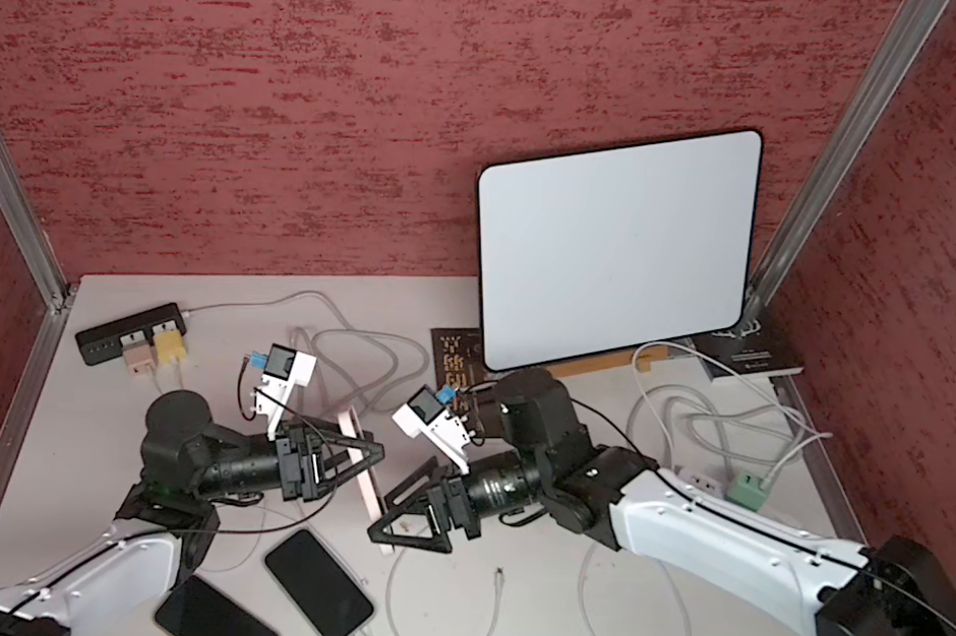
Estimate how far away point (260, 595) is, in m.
0.903
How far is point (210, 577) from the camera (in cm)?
91.1
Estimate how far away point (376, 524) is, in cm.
69.7
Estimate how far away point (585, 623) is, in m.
0.887
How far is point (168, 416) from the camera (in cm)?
65.3
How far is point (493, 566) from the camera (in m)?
0.924
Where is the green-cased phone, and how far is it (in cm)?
(320, 585), 89.9 cm
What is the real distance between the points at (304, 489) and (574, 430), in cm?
25.3
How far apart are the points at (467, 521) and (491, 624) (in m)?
0.264
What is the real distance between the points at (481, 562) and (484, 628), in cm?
8.2
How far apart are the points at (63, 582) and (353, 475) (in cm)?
27.3
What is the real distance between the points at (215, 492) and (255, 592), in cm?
25.0
